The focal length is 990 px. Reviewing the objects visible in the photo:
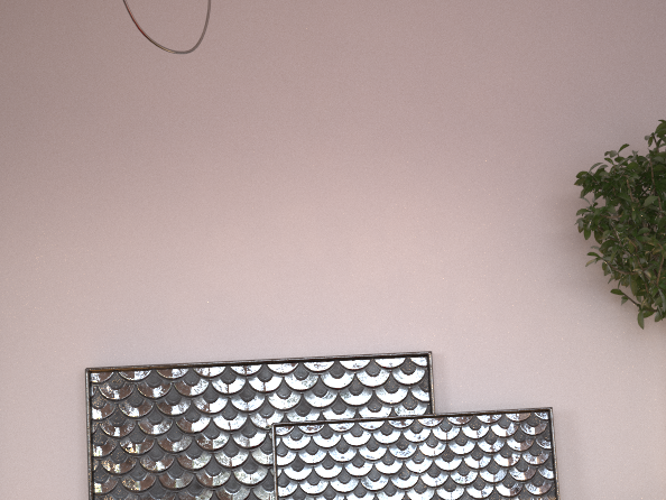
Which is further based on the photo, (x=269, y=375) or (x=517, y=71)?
(x=517, y=71)

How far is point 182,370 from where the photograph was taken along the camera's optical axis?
3.61 meters

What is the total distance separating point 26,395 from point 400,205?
1539 mm

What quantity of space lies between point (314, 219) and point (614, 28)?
140cm

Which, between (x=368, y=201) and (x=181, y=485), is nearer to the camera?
(x=181, y=485)

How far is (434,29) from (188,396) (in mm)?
1670

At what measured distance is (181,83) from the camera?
12.5ft

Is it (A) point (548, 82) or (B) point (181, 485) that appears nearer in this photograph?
(B) point (181, 485)

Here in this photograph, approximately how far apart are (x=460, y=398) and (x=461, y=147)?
0.96m

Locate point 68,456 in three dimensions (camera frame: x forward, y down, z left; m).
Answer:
(3.64, 0.75, 0.96)

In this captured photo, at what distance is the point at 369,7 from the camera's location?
3.87m

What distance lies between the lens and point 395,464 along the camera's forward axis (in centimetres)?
350

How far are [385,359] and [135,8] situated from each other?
1.60 metres

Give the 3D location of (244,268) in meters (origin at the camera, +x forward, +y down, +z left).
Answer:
(3.75, 0.07, 0.33)

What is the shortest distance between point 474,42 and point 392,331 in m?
1.16

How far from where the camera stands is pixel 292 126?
3811 millimetres

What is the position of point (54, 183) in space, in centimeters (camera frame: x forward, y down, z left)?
(375, -24, 101)

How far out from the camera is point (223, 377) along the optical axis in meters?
3.61

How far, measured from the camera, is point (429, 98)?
384 centimetres

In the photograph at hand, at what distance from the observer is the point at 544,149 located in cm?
384

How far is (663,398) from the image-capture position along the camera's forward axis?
375 cm
